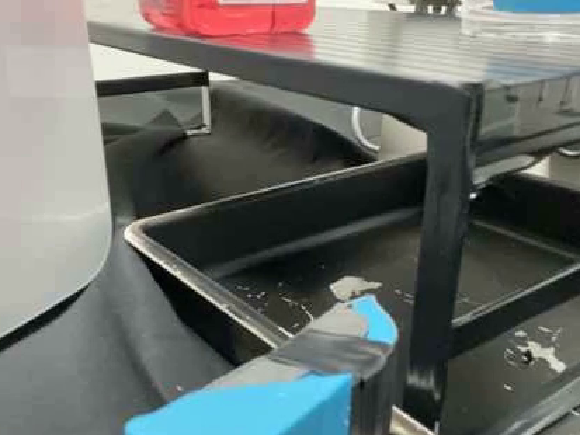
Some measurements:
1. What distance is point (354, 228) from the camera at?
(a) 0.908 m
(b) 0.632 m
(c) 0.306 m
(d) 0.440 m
d
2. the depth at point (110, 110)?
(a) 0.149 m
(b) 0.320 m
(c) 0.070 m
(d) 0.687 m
d
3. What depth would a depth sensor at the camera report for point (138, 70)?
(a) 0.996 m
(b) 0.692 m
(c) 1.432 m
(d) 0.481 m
b
